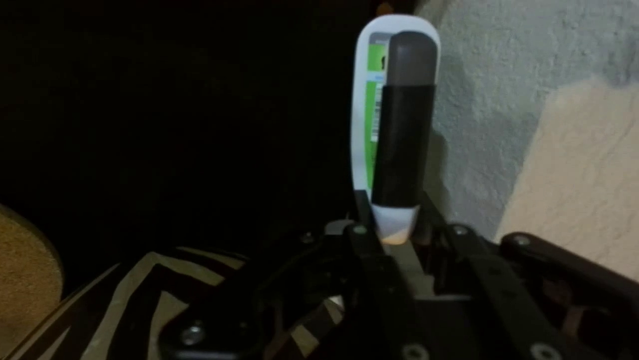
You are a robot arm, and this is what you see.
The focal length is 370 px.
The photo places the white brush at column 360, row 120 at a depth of 15.7 centimetres.
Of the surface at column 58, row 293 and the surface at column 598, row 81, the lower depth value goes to the surface at column 598, row 81.
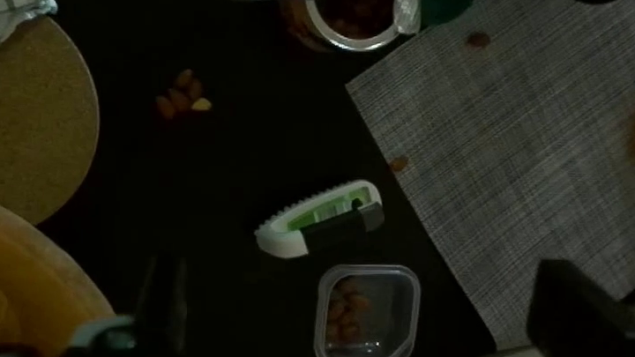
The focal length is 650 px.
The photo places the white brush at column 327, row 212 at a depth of 51.5 centimetres.
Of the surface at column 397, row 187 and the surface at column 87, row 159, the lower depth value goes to the surface at column 87, row 159.
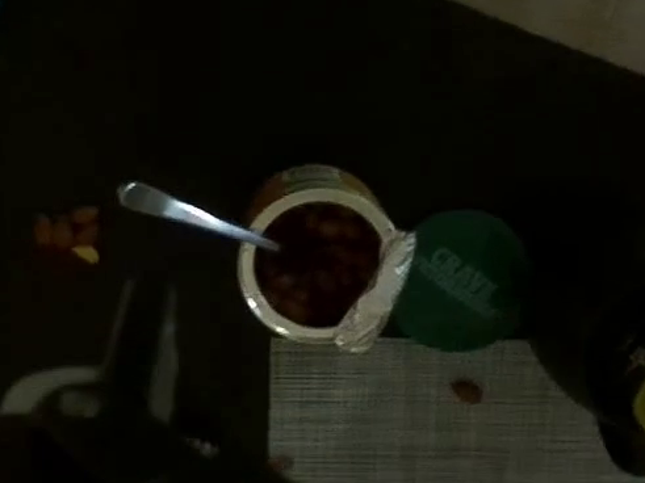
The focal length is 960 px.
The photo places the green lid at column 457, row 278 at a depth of 57.3 centimetres.
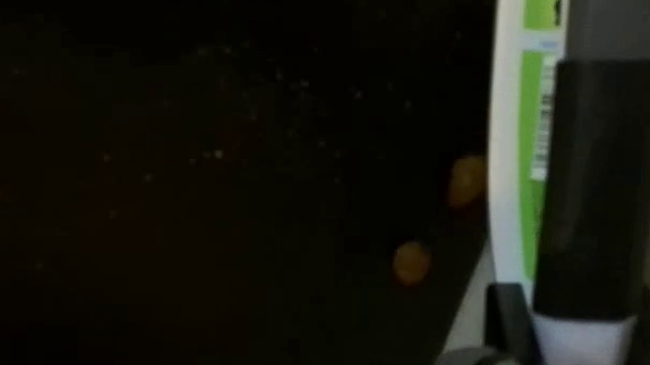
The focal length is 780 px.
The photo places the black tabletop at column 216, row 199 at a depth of 21.1 centimetres.
